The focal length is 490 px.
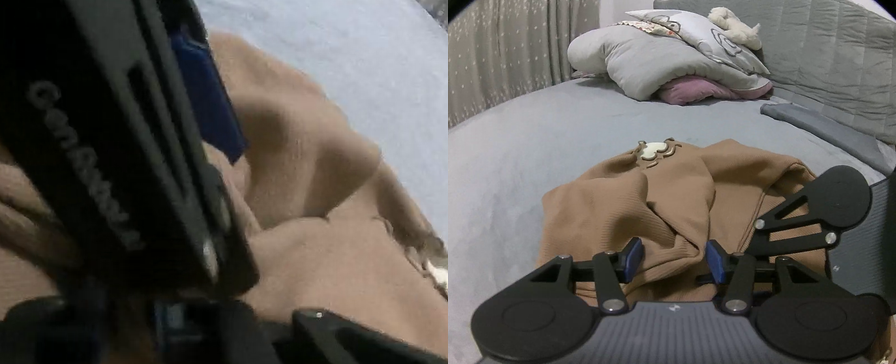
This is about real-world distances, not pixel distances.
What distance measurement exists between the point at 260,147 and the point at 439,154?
1.278 feet

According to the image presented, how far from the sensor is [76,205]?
8.5cm

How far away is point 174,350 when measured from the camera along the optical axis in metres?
0.093

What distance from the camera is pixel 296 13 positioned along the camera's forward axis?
51.0 centimetres

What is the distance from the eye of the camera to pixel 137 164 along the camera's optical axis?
0.081 meters

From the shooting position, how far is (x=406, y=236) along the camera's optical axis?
29.2 cm

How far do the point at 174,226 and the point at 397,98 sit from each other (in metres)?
0.512

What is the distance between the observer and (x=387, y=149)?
16.74 inches

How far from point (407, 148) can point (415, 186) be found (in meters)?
0.059

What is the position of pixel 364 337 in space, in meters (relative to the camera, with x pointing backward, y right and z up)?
(-0.086, 0.027, -0.029)

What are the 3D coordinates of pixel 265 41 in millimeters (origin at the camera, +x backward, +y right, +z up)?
(-405, 38, 119)

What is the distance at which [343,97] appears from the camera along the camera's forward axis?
437 millimetres

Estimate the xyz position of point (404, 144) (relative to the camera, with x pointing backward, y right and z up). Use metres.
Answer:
(-0.459, 0.180, 0.035)

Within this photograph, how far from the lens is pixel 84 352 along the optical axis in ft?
0.282

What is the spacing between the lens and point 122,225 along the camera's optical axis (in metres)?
0.092
